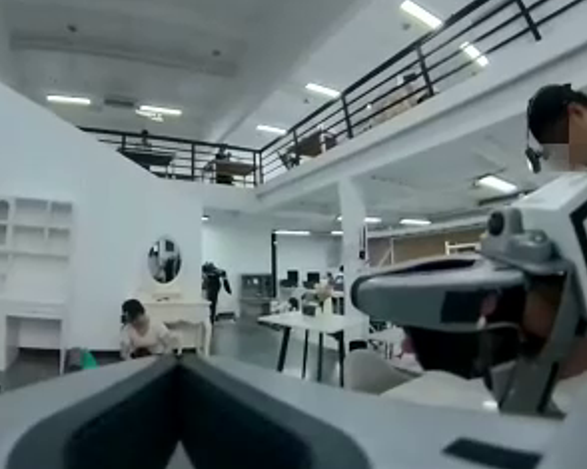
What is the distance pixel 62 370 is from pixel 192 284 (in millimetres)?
1877

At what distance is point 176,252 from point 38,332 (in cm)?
196.8

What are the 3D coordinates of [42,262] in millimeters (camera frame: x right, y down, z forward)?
(-2663, 372, 2506)

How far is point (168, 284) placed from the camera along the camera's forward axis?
11.532 ft

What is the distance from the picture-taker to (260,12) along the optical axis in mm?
4860

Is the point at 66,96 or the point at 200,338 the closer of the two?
the point at 200,338

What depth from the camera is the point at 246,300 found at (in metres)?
6.765

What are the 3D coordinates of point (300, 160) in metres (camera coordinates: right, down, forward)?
(0.163, -1.356, 5.628)

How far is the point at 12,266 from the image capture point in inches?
90.06

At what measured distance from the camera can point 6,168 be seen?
229.8 cm

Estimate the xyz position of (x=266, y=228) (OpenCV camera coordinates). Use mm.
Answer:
(-649, -145, 7552)

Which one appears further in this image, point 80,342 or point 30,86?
point 30,86

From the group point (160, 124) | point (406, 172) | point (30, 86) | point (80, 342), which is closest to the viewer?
point (80, 342)

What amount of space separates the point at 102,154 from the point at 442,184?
5.169m

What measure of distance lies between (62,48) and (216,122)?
15.323ft

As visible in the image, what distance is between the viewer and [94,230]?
2.928 meters

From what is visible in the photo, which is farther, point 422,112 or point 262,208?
point 262,208

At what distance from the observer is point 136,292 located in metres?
3.244

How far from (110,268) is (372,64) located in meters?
6.754

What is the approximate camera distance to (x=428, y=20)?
5.050m

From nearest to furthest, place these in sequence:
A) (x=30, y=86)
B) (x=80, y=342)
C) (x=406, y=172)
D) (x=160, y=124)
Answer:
1. (x=80, y=342)
2. (x=406, y=172)
3. (x=30, y=86)
4. (x=160, y=124)

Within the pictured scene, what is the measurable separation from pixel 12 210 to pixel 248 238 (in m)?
5.291

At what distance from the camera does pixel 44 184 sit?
2.575 meters
